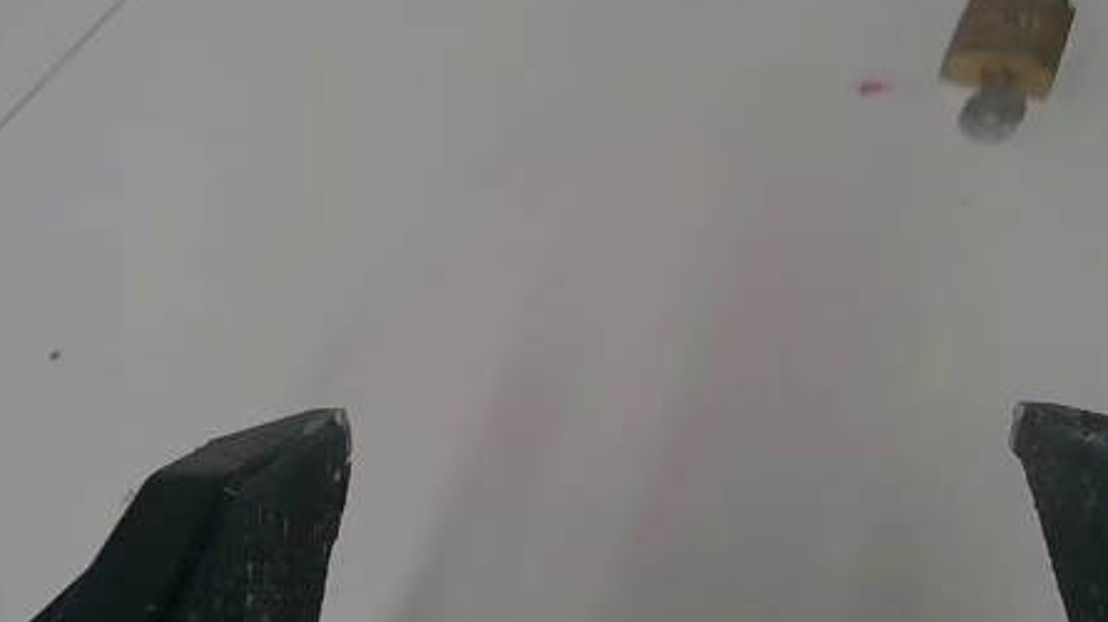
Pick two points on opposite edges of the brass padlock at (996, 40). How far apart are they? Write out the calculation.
True size ≈ 2.3 cm
Endpoints: (959, 26), (1059, 66)
Size in the image = sqrt((1059 - 959)^2 + (66 - 26)^2) = 108 px
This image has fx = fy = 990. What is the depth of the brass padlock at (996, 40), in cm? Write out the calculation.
Depth = focal length * true size / size in the image = 990 * 2.3 / 108 = 21.1 cm
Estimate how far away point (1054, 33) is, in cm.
21.3
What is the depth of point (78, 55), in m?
0.26
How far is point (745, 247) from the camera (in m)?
0.20
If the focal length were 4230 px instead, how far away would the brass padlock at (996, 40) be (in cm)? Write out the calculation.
Depth = focal length * true size / size in the image = 4230 * 2.3 / 108 = 90.1 cm
